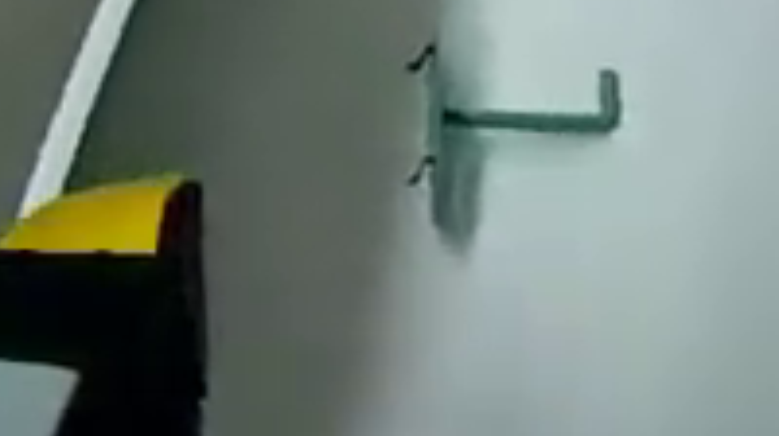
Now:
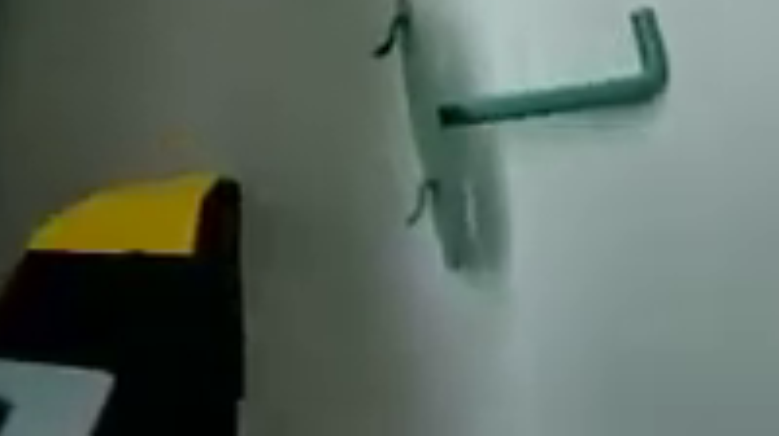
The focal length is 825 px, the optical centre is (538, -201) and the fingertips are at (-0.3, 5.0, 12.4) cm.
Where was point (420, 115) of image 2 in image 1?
[433, 112]
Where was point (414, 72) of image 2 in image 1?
[434, 83]
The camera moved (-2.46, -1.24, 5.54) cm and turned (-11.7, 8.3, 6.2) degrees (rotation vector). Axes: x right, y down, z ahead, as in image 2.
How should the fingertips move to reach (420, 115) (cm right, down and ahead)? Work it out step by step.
Same point in image 1: (433, 112)
Lens distortion: large, but it has little effect on this depth
With the camera's turn undone = (433, 112) rotated by (11.7, -8.3, -6.2) degrees = (343, -48)
Shift in y = -48 - 115 = -163 px
Pixels from centre = -48 - (-201) = 153 px
Depth = (focal length * move down - pixels from centre * move ahead) / shift = (825 * (-1.24) - 153 * 5.54) / (-163) = (-1023 - 847.62) / (-163) = -1870.62 / (-163) = 11.5 cm
Right of the camera ≈ -1.7 cm
Down from the camera ≈ 4.7 cm
From the fingertips = (right, down, depth) - fingertips = (-1.7, 4.7, 11.5) - (-0.3, 5.0, 12.4) = (-1.4, -0.3, -0.9) cm
Between the fingers? yes
